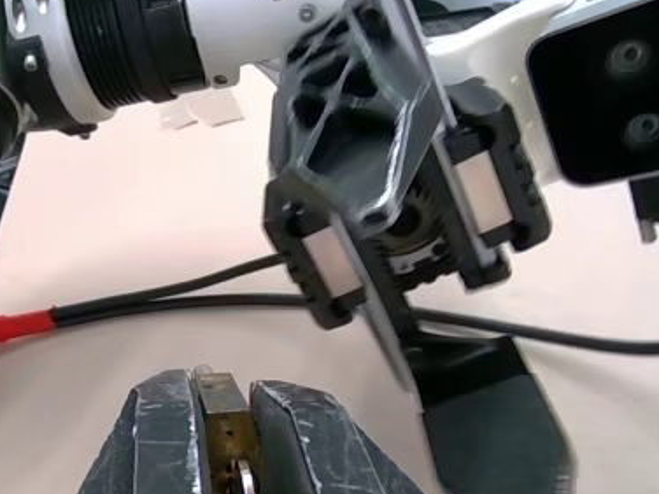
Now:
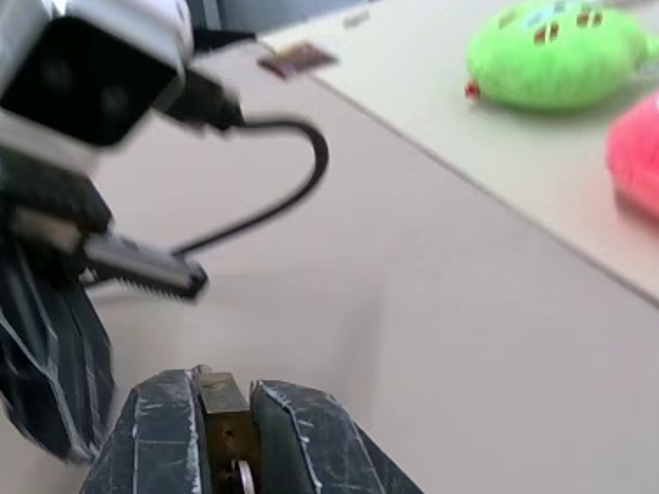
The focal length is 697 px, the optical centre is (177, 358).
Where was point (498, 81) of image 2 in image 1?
out of view
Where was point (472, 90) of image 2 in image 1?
out of view
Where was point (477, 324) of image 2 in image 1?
out of view
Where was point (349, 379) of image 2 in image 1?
[645, 478]
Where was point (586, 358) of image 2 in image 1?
out of view
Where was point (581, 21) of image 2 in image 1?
out of view
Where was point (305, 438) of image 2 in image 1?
on the gripper
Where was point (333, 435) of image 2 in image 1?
on the gripper
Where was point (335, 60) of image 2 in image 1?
hidden
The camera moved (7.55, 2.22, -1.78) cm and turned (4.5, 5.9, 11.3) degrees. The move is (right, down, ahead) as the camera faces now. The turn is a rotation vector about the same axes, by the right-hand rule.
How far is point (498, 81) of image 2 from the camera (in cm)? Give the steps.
Same point in image 1: out of view, so can't triangulate
Depth by eye ≈ 39.4 cm
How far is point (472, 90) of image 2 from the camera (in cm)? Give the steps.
Same point in image 1: out of view, so can't triangulate
Depth by eye ≈ 42.4 cm
